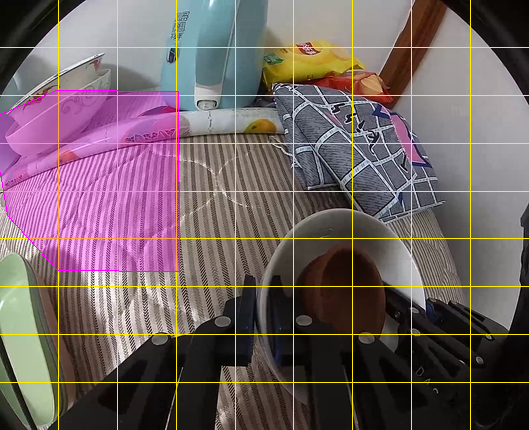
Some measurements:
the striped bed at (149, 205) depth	6.3 inches.
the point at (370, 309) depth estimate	4.6 inches.
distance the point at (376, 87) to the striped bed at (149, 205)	13.6 inches.
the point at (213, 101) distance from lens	8.1 inches.
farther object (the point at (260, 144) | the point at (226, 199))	The point at (260, 144).
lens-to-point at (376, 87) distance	8.5 inches.
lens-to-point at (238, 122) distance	8.1 inches.
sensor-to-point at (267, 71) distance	9.3 inches.
